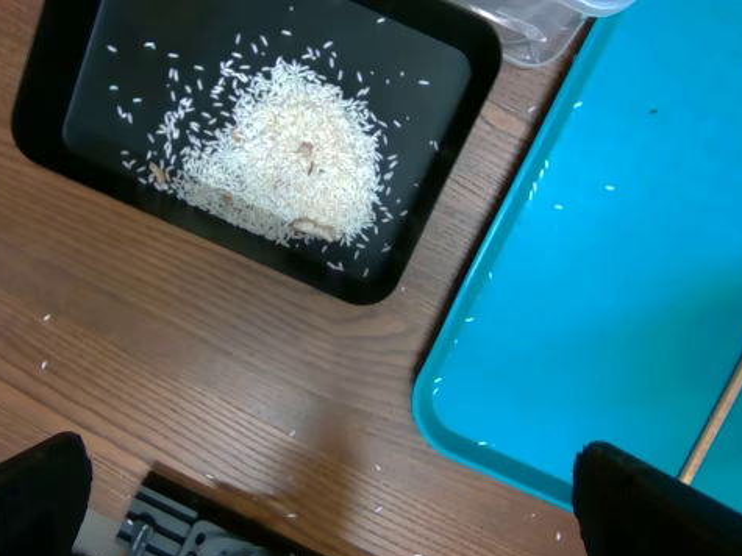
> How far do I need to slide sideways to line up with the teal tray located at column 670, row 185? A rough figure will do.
222 mm right
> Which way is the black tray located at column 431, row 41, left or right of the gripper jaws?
Right
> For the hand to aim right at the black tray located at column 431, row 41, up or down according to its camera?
Up
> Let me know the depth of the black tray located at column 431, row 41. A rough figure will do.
325 mm
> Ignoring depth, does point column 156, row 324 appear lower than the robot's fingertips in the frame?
No
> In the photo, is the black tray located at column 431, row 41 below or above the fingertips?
Above
